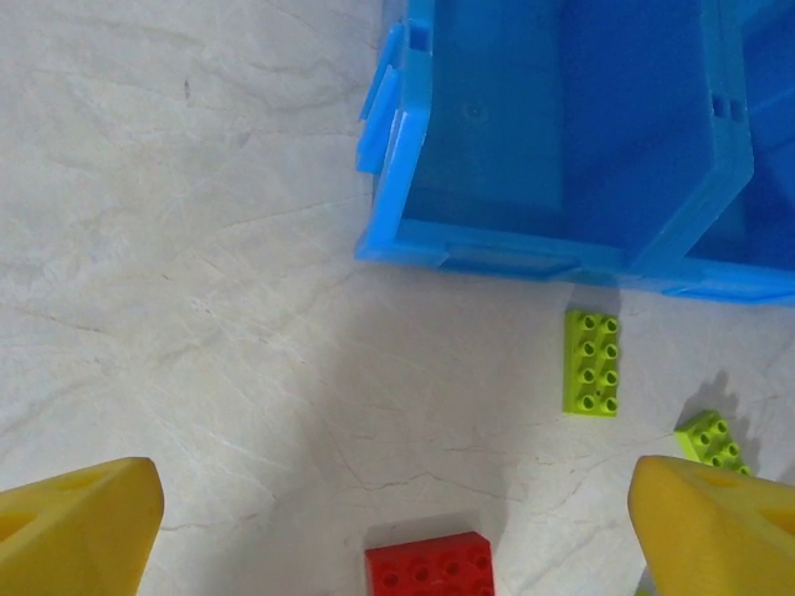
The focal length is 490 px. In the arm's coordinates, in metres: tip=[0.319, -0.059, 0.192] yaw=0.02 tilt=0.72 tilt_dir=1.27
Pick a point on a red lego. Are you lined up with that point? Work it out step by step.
Red lego: pixel (429, 565)
Going straight down, the gripper lands at: (302, 437)
Offset right in the image ~ 0.062 m
Offset up in the image ~ -0.061 m
Image right, in the arm's axes = (cos(yaw), sin(yaw)) = (cos(0.02), sin(0.02)) = (1.000, 0.020)
Image up, in the arm's axes = (-sin(yaw), cos(yaw)) = (-0.020, 1.000)
Move = offset right * image right + offset up * image up = 0.062 * (1.000, 0.020) + (-0.061) * (-0.020, 1.000) = (0.063, -0.060) m
Goal = tip + move = (0.319, -0.059) + (0.063, -0.060) = (0.382, -0.119) m
Distance to move = sqrt(0.063**2 + (-0.060)**2) = 0.087 m
Lined up (within 0.02 m)? 0.087 >= 0.02, so no
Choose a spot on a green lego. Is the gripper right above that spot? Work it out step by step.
Green lego: pixel (591, 360)
Going straight down, the gripper lands at: (302, 437)
Offset right in the image ~ 0.171 m
Offset up in the image ~ 0.043 m
Image right, in the arm's axes = (cos(yaw), sin(yaw)) = (cos(0.02), sin(0.02)) = (1.000, 0.020)
Image up, in the arm's axes = (-sin(yaw), cos(yaw)) = (-0.020, 1.000)
Move = offset right * image right + offset up * image up = 0.171 * (1.000, 0.020) + 0.043 * (-0.020, 1.000) = (0.170, 0.046) m
Goal = tip + move = (0.319, -0.059) + (0.170, 0.046) = (0.489, -0.013) m
Distance to move = sqrt(0.170**2 + 0.046**2) = 0.176 m
Lined up (within 0.02 m)? 0.176 >= 0.02, so no
